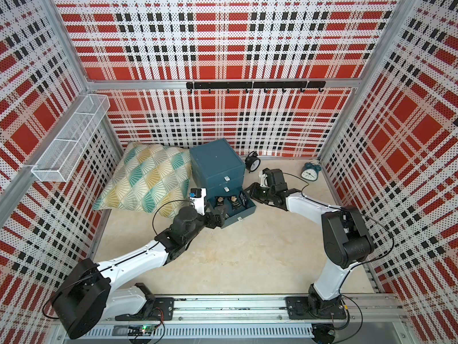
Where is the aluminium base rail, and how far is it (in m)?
(362, 316), 0.674 m
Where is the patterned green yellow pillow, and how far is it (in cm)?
(153, 179), 94.3 cm
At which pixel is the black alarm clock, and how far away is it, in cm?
(252, 162), 112.4 cm
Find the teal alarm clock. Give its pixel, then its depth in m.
(310, 171), 1.098 m
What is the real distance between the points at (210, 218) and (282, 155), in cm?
77.3
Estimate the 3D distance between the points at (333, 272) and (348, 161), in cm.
68.7
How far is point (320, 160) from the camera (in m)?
1.258
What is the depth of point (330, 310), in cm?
69.2
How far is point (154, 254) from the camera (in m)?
0.553
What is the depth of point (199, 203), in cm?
70.5
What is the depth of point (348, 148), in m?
1.043
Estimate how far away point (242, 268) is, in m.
0.852
